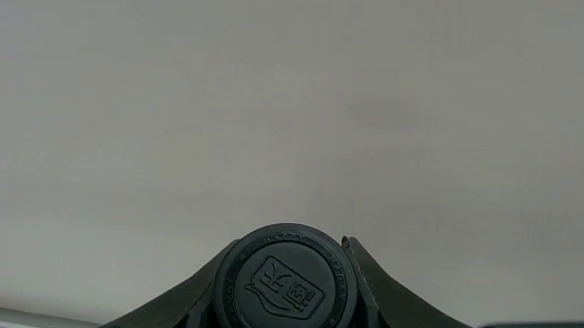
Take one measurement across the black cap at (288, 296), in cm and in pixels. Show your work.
Physical span ≈ 3.1 cm
Edge pixels: (214, 296), (356, 296)
Span in pixels = 356 − 214 = 142 px
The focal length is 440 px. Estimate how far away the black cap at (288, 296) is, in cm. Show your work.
Depth = focal length × physical span ÷ span in pixels = 440 × 3.1 ÷ 142 = 9.6 cm
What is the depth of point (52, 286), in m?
0.669
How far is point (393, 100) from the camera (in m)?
0.371
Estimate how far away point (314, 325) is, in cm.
8.9
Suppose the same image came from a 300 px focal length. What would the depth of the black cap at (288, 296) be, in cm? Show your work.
Depth = focal length × physical span ÷ span in pixels = 300 × 3.1 ÷ 142 = 6.5 cm
